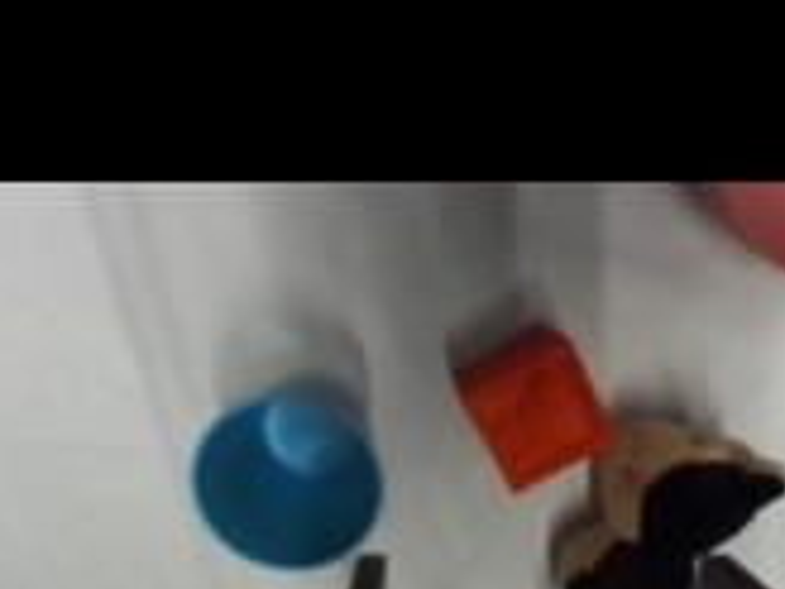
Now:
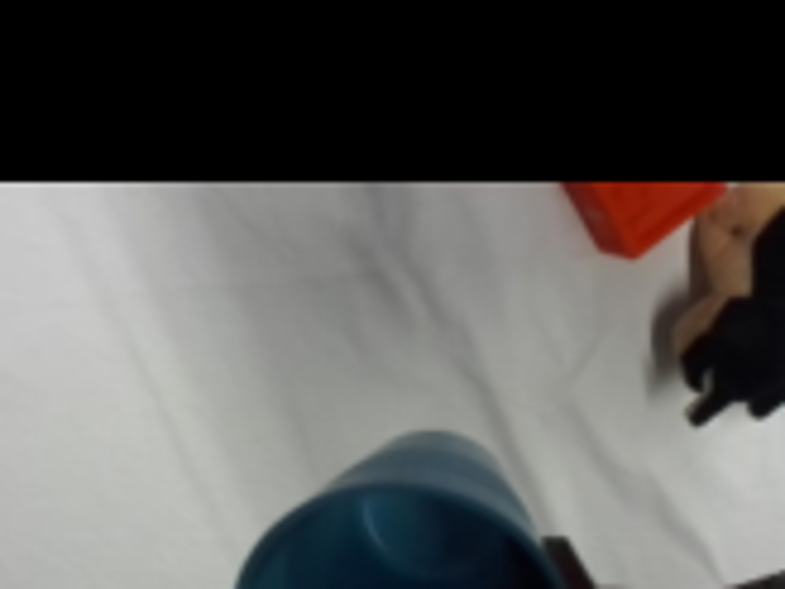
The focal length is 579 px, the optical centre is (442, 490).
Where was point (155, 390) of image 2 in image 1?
[0, 537]
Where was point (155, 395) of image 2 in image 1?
out of view
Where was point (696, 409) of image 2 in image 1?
out of view
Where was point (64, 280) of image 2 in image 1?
out of view
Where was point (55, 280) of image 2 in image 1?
out of view
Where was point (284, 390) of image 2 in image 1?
[144, 553]
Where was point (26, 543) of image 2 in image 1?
out of view
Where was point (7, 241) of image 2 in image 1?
out of view
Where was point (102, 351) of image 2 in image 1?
out of view
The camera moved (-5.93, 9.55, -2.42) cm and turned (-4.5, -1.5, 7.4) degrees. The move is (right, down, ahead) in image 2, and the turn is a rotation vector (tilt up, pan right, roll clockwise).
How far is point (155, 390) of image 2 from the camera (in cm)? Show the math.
Match in image 1: (0, 537)
Lens distortion: small
With the camera's turn undone = (0, 537) rotated by (4.5, 1.5, -7.4) degrees = (33, 545)
Disparity in y = 545 − 390 = 155 px
Pixels from centre = 545 − 490 = 55 px
Depth = (focal length × move down − pixels from centre × move ahead) ÷ disparity = (579 × 9.55 − 55 × (-2.42)) ÷ 155 = (5529.45 − (-133.1)) ÷ 155 = 5662.55 ÷ 155 = 36.5 cm
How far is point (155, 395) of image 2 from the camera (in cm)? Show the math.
Match in image 1: out of view, so can't triangulate
Estimated depth ≈ 36.3 cm
